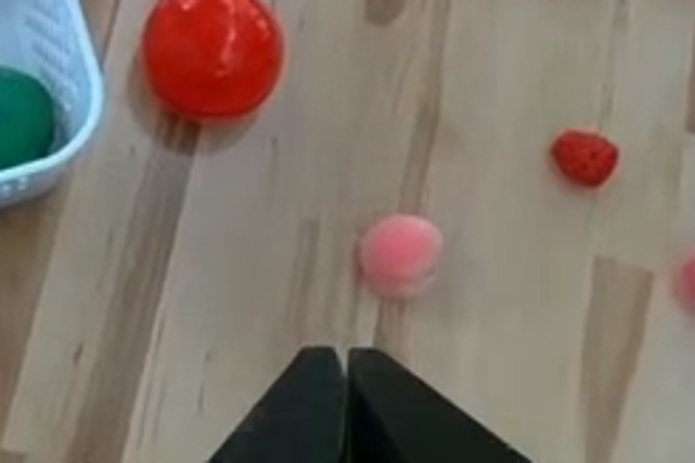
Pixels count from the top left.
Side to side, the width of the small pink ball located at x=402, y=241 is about 3.1 cm.
